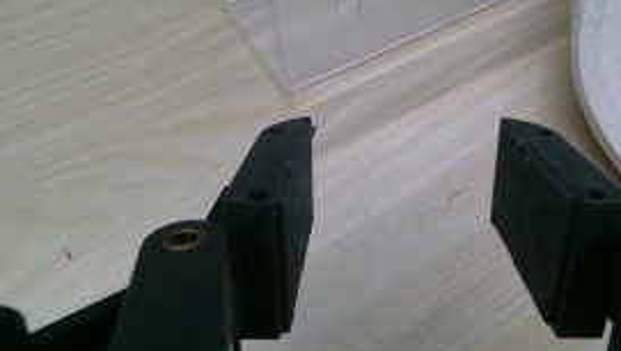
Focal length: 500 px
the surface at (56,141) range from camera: 19 centimetres
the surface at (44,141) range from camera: 20 centimetres
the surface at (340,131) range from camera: 19 centimetres
